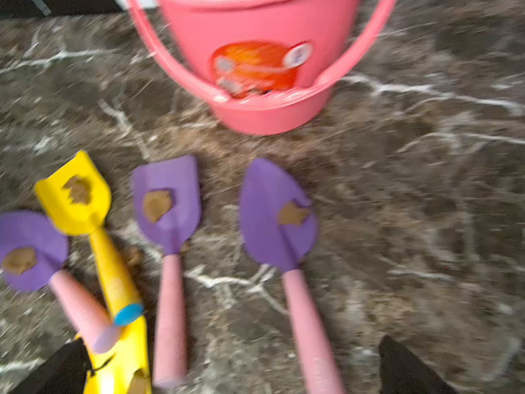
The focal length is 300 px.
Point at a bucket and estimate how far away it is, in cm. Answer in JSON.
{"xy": [247, 43], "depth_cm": 22.3}
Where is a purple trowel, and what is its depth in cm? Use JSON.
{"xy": [166, 187], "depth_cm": 32.6}
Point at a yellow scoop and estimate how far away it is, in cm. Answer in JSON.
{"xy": [73, 194], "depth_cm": 34.9}
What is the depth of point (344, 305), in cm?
26.5
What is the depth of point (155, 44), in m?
0.27
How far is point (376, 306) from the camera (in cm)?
26.0
